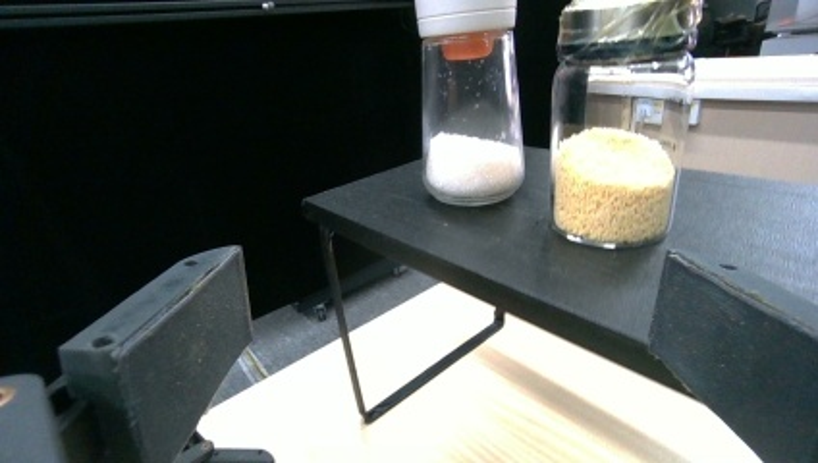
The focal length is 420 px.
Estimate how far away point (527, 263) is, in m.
0.199
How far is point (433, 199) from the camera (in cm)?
28.8
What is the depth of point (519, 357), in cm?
44.6
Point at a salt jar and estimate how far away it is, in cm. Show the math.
Location: (473, 132)
Edge pixels: (423, 104), (518, 100)
Apparent span = √((518 − 423)² + (104 − 100)²) = 95 px
Actual span ≈ 5.7 cm
Depth = focal length × actual span ÷ apparent span = 420 × 5.7 ÷ 95 = 25.2 cm
